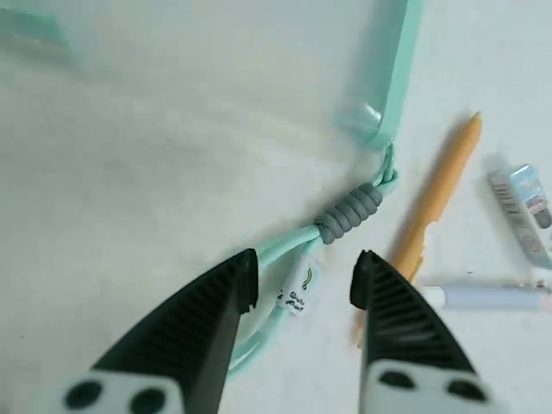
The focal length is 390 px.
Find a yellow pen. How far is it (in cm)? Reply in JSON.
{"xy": [435, 203], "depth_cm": 21.3}
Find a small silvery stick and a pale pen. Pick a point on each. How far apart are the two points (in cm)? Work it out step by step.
Small silvery stick: pixel (525, 211), depth: about 21.7 cm
Pale pen: pixel (487, 297), depth: about 21.7 cm
Offset across the image: about 5.2 cm
Depth offset = 21.7 - 21.7 = 0.0 cm
Total distance = sqrt(offset across the image^2 + depth offset^2) = sqrt(5.2^2 + 0.0^2) = 5.2 cm
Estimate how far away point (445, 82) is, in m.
0.222
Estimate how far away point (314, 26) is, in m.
0.212
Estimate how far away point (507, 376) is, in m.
0.222
